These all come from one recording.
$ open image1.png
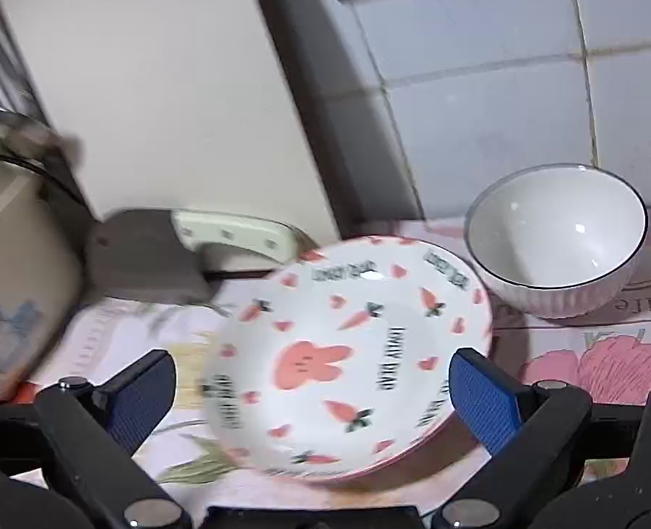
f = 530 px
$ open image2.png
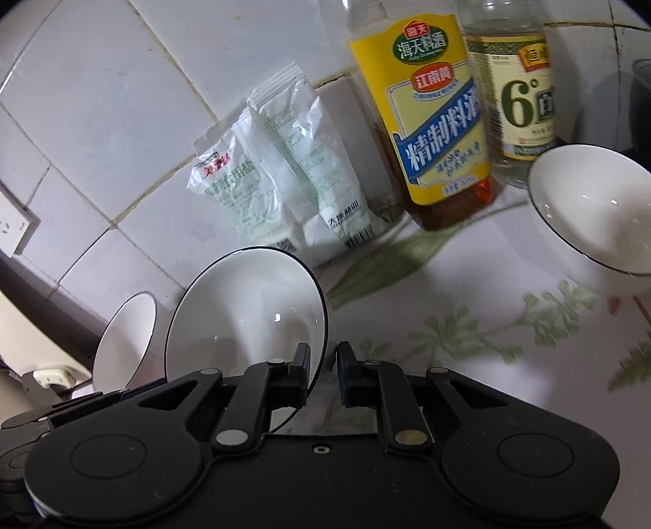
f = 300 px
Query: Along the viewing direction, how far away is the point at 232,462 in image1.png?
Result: approx. 337mm
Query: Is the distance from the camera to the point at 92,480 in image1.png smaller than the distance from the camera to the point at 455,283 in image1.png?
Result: yes
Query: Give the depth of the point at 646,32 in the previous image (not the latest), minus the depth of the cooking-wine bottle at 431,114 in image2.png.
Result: 131mm
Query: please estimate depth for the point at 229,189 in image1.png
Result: approx. 431mm
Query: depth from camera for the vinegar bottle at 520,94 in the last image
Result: approx. 147mm
